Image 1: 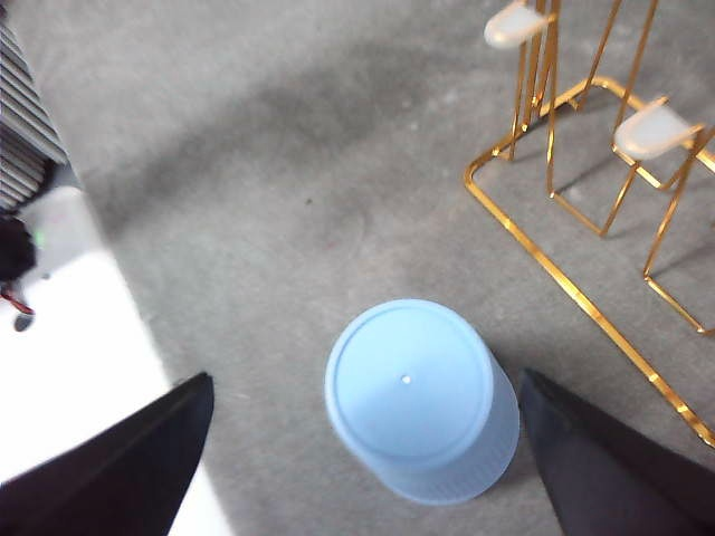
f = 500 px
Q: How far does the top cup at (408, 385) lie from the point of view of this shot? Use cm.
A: 20.8 cm
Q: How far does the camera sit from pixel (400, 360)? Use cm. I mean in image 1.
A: 21.3 cm
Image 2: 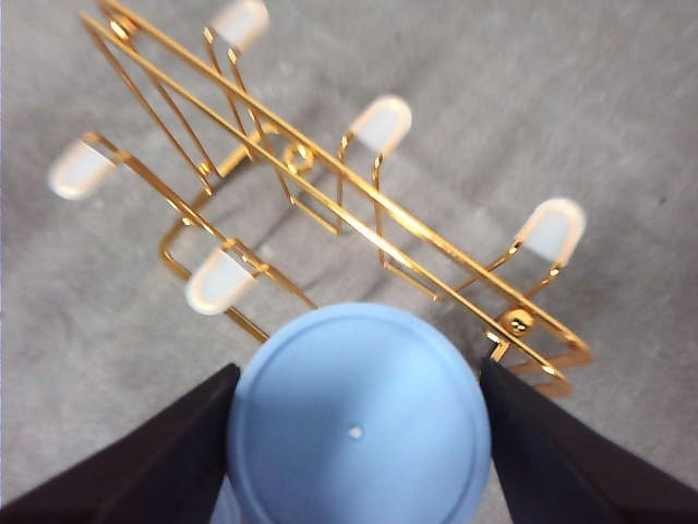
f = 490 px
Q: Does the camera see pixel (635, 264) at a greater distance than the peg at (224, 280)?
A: Yep
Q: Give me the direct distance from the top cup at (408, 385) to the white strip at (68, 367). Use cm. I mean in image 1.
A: 29.1 cm
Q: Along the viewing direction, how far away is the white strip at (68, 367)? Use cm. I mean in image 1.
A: 37.4 cm
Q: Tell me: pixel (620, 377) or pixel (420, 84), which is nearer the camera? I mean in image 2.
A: Pixel (620, 377)
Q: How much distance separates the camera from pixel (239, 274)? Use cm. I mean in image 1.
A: 37.3 cm
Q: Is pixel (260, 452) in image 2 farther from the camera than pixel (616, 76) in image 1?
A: Nope
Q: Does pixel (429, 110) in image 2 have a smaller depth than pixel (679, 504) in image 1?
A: Nope
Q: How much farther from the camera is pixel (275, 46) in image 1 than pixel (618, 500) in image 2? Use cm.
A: 38.9 cm
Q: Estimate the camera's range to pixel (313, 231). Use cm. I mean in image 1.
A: 37.2 cm
